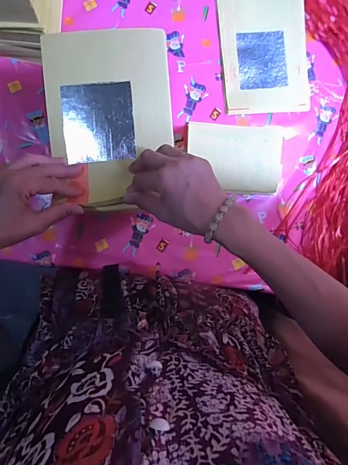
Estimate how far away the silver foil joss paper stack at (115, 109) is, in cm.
43.5
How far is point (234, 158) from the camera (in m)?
0.573
